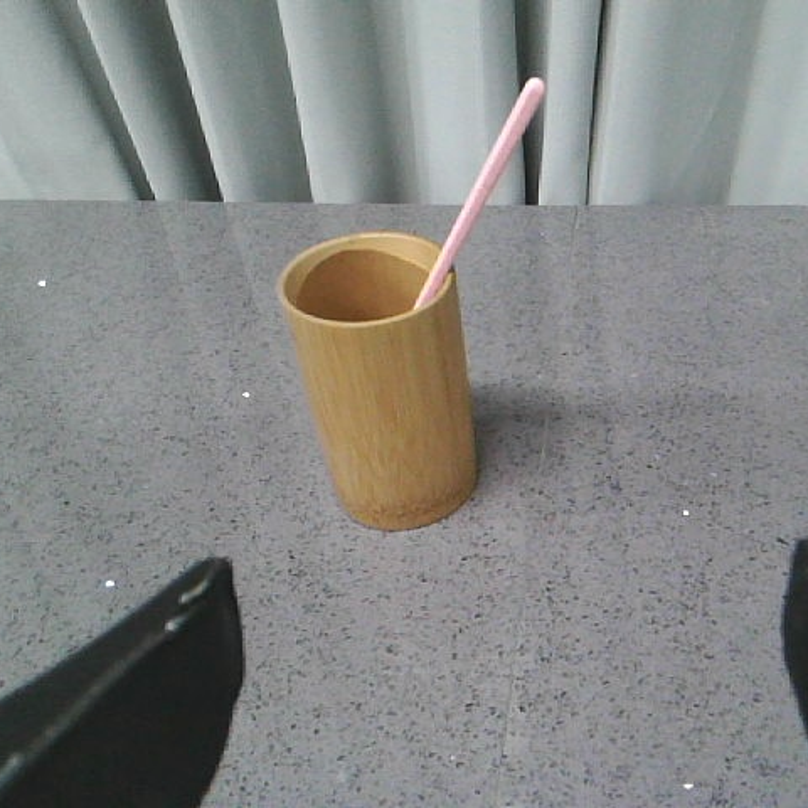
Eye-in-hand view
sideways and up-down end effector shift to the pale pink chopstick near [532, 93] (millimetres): 5 right, then 64 up
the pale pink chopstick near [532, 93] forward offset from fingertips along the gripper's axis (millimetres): 234
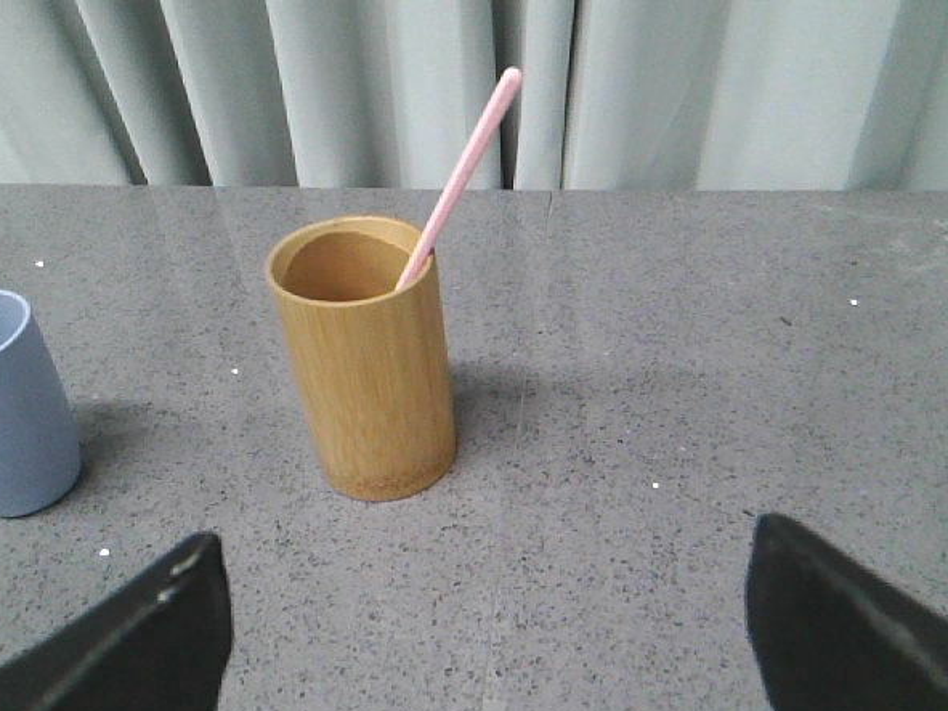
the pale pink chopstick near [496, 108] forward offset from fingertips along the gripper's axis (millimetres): 239
